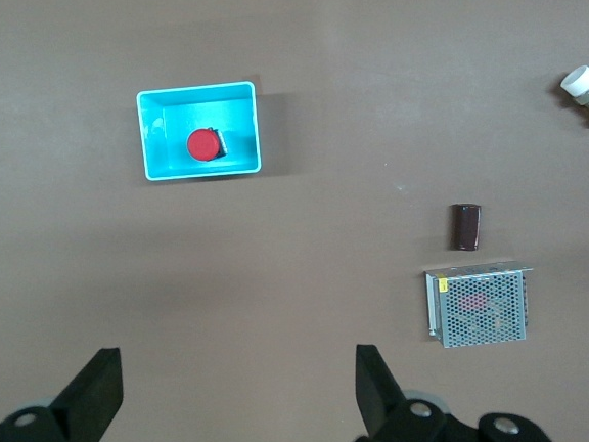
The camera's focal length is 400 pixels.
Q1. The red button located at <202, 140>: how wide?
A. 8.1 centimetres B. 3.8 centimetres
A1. B.

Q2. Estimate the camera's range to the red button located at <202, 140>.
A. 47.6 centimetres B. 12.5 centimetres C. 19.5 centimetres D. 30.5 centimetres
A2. A.

